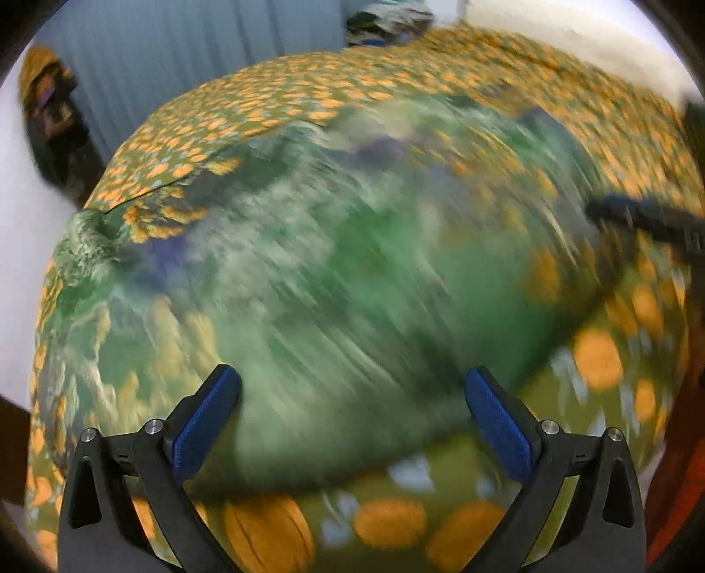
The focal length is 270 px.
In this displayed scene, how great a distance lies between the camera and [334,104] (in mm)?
441

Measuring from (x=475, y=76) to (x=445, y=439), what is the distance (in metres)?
1.028

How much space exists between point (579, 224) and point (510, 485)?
16.8 centimetres

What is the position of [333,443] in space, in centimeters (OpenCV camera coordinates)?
(-0.6, 6.3, 10.2)

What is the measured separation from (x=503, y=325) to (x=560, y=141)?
232 mm

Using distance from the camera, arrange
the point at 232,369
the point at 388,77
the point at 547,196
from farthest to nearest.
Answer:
the point at 388,77, the point at 547,196, the point at 232,369

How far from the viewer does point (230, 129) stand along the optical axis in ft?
1.431

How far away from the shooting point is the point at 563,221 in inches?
5.39

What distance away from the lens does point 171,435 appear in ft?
0.199

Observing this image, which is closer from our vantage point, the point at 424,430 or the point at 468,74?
the point at 424,430

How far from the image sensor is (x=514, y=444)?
0.206ft

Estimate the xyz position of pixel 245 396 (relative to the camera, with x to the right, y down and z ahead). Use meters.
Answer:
(-0.046, 0.045, 0.108)

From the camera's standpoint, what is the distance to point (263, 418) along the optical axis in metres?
0.104

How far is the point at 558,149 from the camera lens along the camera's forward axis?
0.178m

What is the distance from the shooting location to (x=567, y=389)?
10.1 cm

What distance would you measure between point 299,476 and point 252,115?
61.3 cm

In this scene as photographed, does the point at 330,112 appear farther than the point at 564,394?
Yes

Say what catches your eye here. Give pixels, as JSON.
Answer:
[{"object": "garment", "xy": [353, 265]}]
